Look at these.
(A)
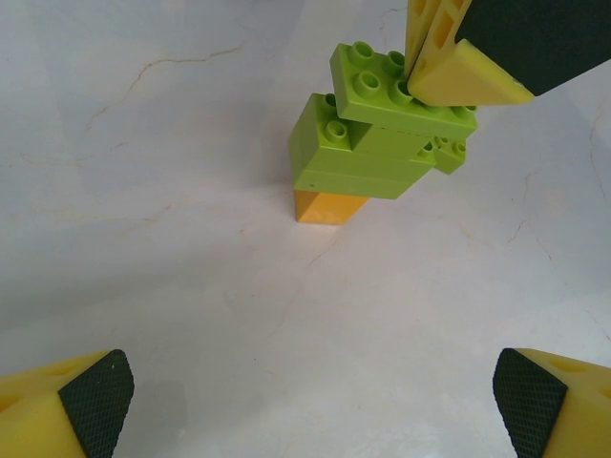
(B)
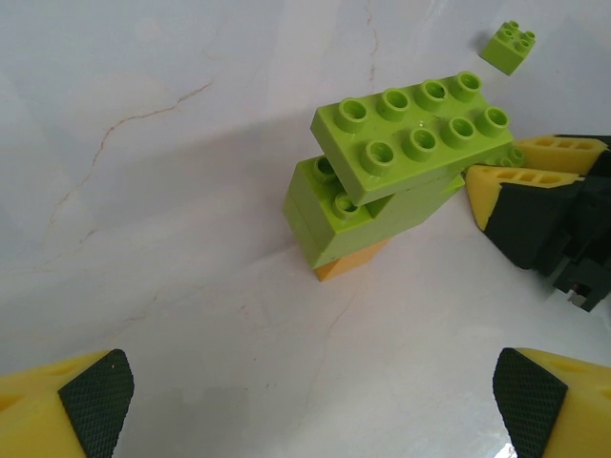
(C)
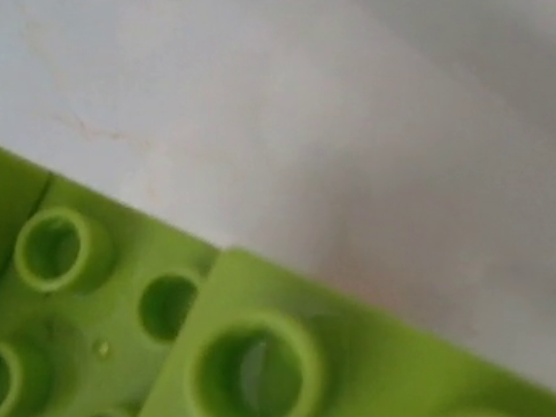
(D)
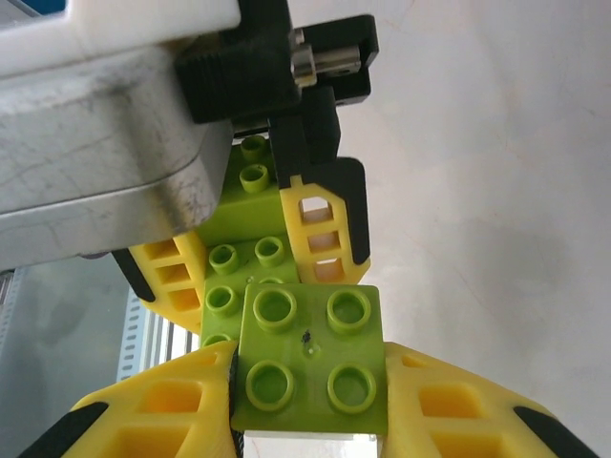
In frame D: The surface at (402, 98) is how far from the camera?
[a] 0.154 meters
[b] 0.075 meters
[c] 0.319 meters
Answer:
c
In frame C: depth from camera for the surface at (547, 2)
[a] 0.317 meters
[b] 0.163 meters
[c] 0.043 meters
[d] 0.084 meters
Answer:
b
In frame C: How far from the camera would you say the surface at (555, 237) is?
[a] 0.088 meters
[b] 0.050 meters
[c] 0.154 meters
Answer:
c
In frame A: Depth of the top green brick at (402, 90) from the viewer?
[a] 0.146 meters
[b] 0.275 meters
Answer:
a
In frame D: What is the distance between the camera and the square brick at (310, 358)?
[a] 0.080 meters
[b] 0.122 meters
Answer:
a
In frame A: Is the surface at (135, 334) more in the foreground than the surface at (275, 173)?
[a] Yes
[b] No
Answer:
a
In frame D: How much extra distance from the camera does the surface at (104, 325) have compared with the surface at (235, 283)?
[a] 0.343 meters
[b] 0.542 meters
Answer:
a
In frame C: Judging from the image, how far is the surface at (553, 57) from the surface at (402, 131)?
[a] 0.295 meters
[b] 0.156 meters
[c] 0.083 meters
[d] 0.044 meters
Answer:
d
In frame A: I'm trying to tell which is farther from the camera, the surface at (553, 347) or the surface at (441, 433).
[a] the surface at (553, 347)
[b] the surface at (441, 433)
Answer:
a
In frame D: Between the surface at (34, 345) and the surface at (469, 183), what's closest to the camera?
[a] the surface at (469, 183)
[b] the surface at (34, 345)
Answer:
a
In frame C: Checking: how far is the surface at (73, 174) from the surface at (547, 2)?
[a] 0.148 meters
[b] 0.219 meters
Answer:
a
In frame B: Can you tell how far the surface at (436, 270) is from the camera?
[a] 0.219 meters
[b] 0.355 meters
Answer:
a
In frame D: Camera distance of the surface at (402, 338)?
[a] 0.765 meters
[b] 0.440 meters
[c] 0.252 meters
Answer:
c
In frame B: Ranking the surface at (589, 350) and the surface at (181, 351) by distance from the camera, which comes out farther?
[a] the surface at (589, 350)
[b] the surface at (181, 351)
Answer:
a
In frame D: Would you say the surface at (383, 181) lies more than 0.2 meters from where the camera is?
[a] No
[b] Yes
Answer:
b
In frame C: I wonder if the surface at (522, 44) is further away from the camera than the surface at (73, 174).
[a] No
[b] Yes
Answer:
a
